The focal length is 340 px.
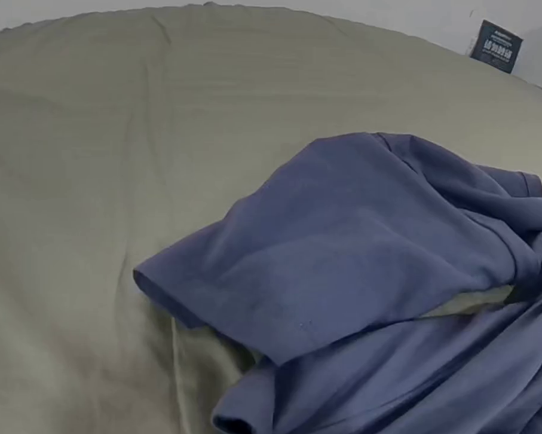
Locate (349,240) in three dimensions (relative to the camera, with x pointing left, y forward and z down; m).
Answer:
(-0.038, 0.161, 0.011)

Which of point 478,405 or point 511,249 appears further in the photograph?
point 511,249

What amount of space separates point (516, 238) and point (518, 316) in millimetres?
53

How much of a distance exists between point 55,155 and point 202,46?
0.27 meters

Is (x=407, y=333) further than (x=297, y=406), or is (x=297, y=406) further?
(x=407, y=333)

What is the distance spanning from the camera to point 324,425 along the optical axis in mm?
112

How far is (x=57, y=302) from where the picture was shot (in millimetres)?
133

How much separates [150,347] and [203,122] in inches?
7.06

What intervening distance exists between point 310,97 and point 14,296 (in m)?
0.28

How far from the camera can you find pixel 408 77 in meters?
0.44

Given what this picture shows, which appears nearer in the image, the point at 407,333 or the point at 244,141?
the point at 407,333

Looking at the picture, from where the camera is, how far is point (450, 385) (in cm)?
12.3

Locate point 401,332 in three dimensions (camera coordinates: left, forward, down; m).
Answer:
(-0.060, 0.141, 0.050)

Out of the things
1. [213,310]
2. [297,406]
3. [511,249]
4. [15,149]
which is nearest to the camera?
[297,406]

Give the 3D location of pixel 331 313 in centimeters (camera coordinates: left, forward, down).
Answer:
(-2.5, 13.6, 4.0)

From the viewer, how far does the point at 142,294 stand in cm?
14.2

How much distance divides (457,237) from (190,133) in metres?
0.19

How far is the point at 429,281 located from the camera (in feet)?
0.50

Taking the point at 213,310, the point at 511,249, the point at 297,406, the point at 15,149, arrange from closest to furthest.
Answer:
the point at 297,406 → the point at 213,310 → the point at 511,249 → the point at 15,149

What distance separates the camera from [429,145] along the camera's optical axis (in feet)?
0.74

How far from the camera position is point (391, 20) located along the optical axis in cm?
83.6

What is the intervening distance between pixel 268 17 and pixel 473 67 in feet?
1.53

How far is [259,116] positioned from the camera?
0.883 feet
